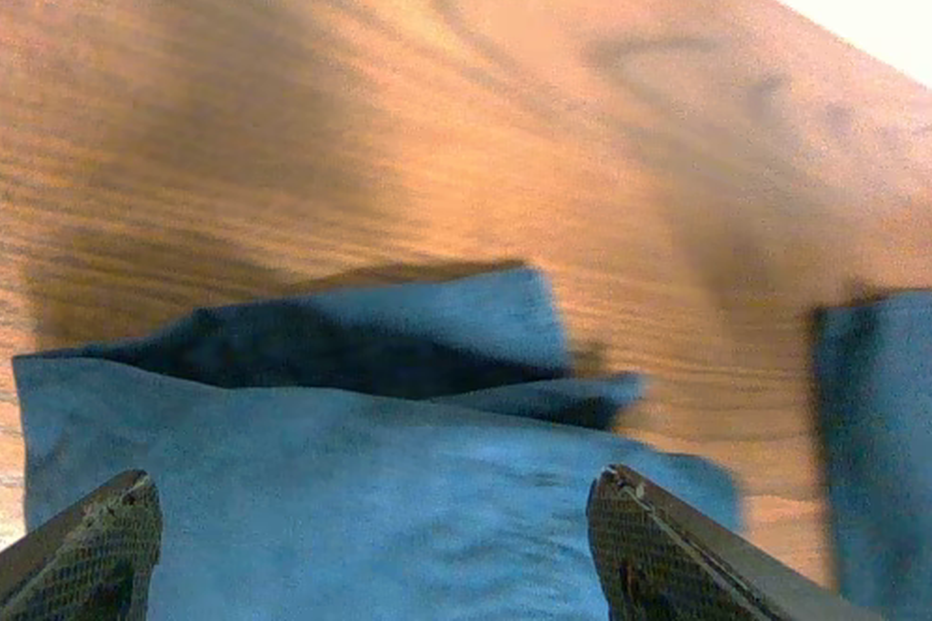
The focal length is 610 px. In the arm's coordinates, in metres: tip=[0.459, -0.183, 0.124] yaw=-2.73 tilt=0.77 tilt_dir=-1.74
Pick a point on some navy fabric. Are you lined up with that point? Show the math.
Navy fabric: at (358, 425)
Where the gripper would land if lowered vertically: (195, 437)
Offset right in the image ≈ 0.061 m
Offset up in the image ≈ 0.003 m
Image right, in the arm's axes = (cos(yaw), sin(yaw)) = (cos(-2.73), sin(-2.73)) = (-0.916, -0.400)
Image up, in the arm's axes = (-sin(yaw), cos(yaw)) = (0.400, -0.916)
Move = offset right * image right + offset up * image up = 0.061 * (-0.916, -0.400) + 0.003 * (0.400, -0.916) = (-0.055, -0.027) m
Target = tip + move = (0.459, -0.183) + (-0.055, -0.027) = (0.404, -0.210) m
Distance to move = sqrt((-0.055)^2 + (-0.027)^2) = 0.061 m
Lined up (within 0.02 m)? 0.061 >= 0.02, so no
